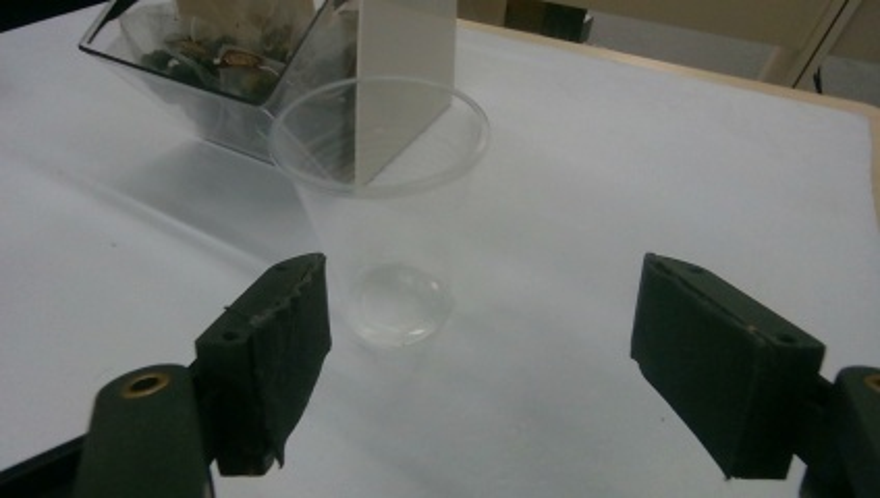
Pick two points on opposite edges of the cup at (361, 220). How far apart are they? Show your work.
True size ≈ 10.5 cm
Opposite edges: (342, 314), (391, 77)
Size in pixels = √((391 − 342)² + (314 − 77)²) = 242 px
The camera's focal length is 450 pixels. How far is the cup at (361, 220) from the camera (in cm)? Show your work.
Distance from the camera = focal length × true size / size in pixels = 450 × 10.5 / 242 = 19.5 cm
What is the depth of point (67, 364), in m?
0.188
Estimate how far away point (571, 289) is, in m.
0.221
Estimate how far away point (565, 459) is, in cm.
16.6
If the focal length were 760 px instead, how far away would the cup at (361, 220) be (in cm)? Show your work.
Distance from the camera = focal length × true size / size in pixels = 760 × 10.5 / 242 = 33.0 cm
